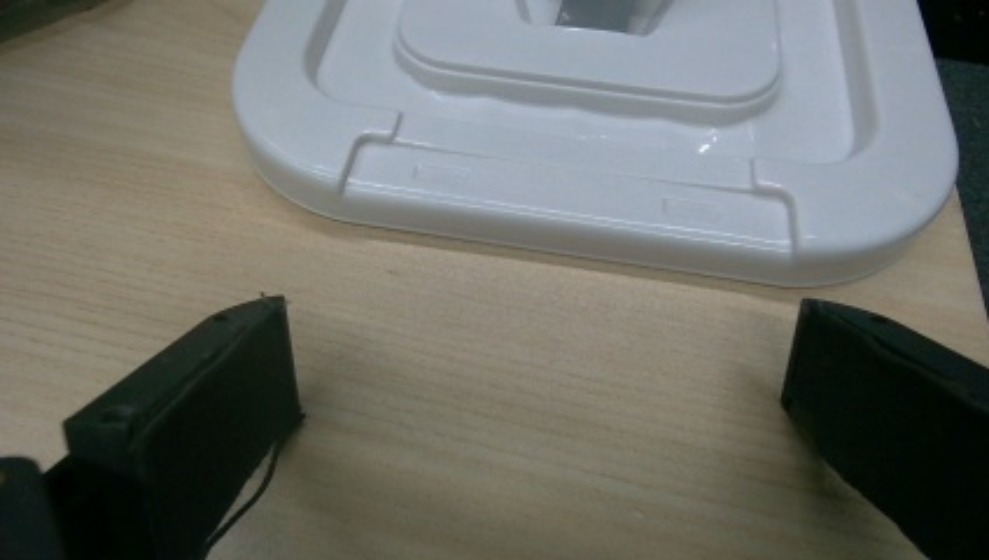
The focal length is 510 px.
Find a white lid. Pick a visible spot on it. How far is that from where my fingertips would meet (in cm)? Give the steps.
Where the fingertips would meet: pixel (533, 309), depth ≈ 11.2 cm
White lid: pixel (607, 129), depth ≈ 12.0 cm
Ahead = object depth - fingertip depth = 12.0 - 11.2 = 0.8 cm
Right of the fingertips ≈ 1.8 cm
Down from the fingertips ≈ -4.2 cm
Distance = √(ahead² + right² + down²) = √(0.8² + 1.8² + (-4.2)²) = 4.6 cm
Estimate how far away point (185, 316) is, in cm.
10.5
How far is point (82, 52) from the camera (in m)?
0.14
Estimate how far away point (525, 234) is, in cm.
10.7
